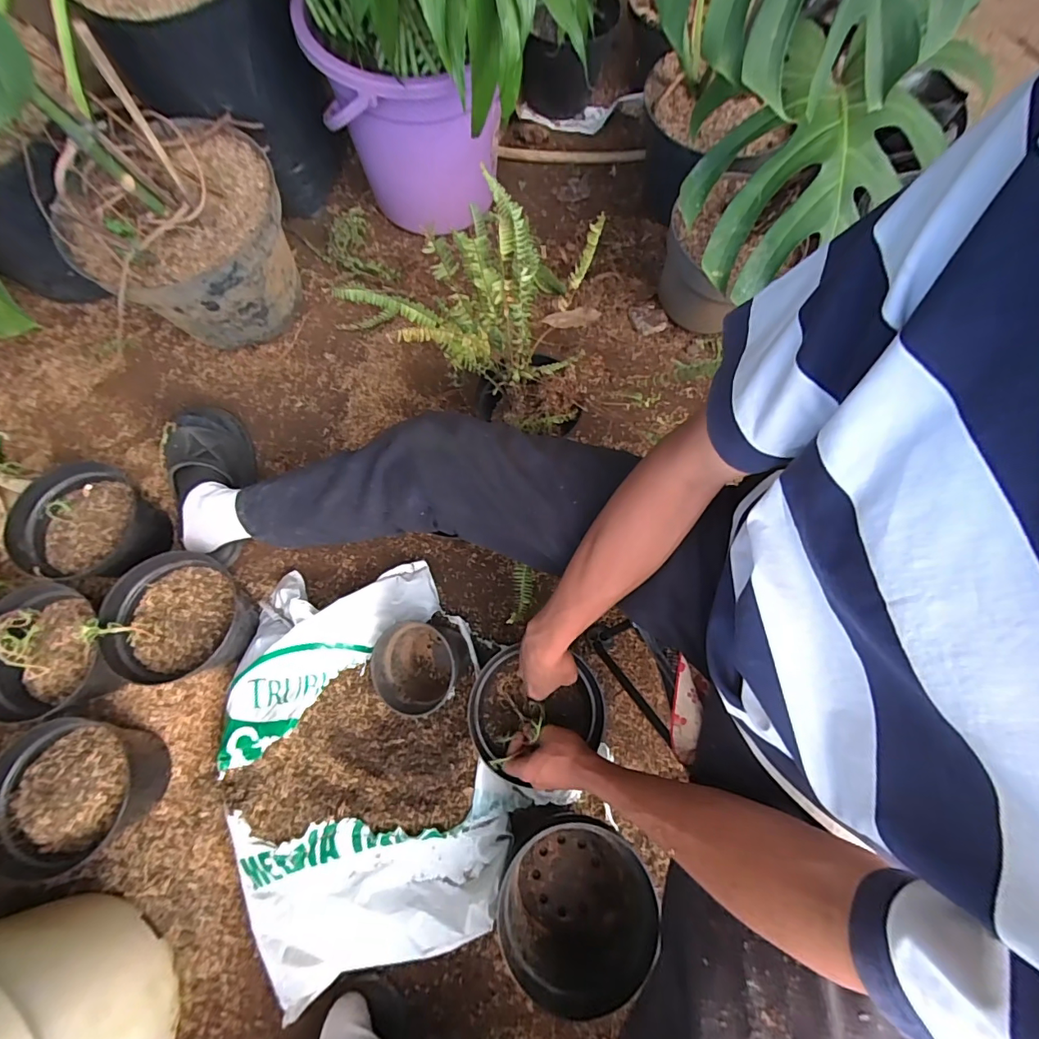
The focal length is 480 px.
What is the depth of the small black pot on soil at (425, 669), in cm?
70.7
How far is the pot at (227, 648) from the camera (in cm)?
69.6
